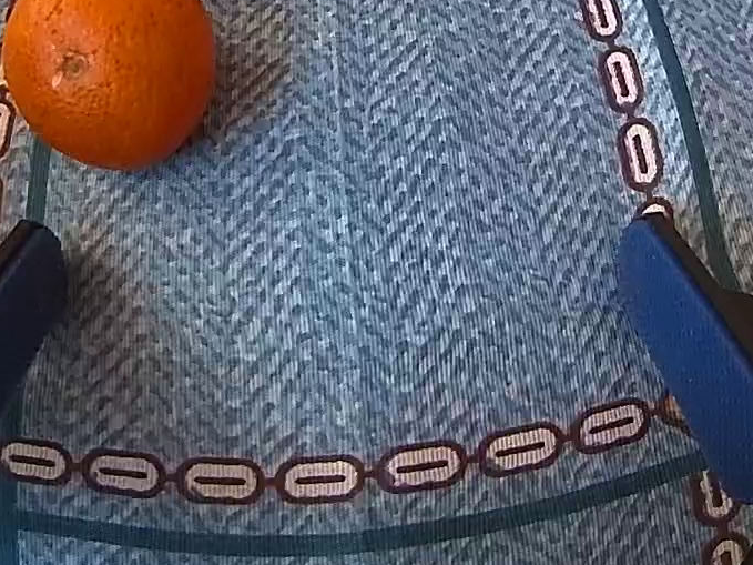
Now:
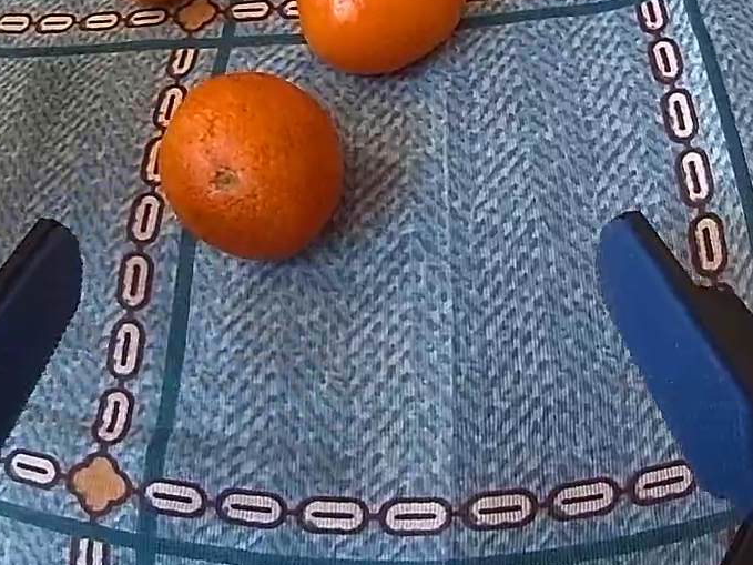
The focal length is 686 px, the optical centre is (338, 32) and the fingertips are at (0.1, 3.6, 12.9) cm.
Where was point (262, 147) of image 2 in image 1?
[118, 25]
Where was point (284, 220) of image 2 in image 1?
[143, 116]
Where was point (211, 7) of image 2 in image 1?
out of view
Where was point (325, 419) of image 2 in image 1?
[204, 361]
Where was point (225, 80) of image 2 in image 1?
out of view
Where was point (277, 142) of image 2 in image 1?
[137, 21]
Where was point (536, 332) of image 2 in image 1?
[449, 251]
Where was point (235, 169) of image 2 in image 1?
[86, 52]
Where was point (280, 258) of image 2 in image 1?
[142, 167]
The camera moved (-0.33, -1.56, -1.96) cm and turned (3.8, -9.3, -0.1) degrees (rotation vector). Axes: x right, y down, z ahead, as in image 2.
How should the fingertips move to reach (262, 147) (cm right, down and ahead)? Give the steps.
In image 1: (118, 25)
Lens distortion: small
Corrected for the turn = (118, 25) rotated by (-3.8, 9.3, 0.1) degrees = (235, 70)
Disparity in y = 70 − 147 = -77 px
Pixels from centre = 70 − 32 = 38 px
Depth = (focal length × move down − pixels from centre × move ahead) ÷ disparity = (686 × (-1.56) − 38 × (-1.96)) ÷ (-77) = (-1070.16 − (-74.48)) ÷ (-77) = -995.68 ÷ (-77) = 12.9 cm
Right of the camera = (x − centre x) × depth ÷ focal length = (262 − 338) × 12.9 ÷ 686 = -1.4 cm
Down from the camera = (y − centre y) × depth ÷ focal length = (147 − 32) × 12.9 ÷ 686 = 2.2 cm
Offset = (right, down, depth) − fingertips = (-1.4, 2.2, 12.9) − (0.1, 3.6, 12.9) = (-1.5, -1.4, 0.0) cm
Between the fingers? maybe
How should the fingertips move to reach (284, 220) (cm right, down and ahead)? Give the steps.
In image 1: (143, 116)
Lens distortion: small
Corrected for the turn = (143, 116) rotated by (-3.8, 9.3, 0.1) degrees = (258, 159)
Disparity in y = 159 − 220 = -61 px
Pixels from centre = 159 − 32 = 127 px
Depth = (focal length × move down − pixels from centre × move ahead) ÷ disparity = (686 × (-1.56) − 127 × (-1.96)) ÷ (-61) = (-1070.16 − (-248.92)) ÷ (-61) = -821.24 ÷ (-61) = 13.5 cm
Right of the camera = (x − centre x) × depth ÷ focal length = (284 − 338) × 13.5 ÷ 686 = -1.1 cm
Down from the camera = (y − centre y) × depth ÷ focal length = (220 − 32) × 13.5 ÷ 686 = 3.7 cm
Offset = (right, down, depth) − fingertips = (-1.1, 3.7, 13.5) − (0.1, 3.6, 12.9) = (-1.2, 0.1, 0.6) cm
Between the fingers? maybe
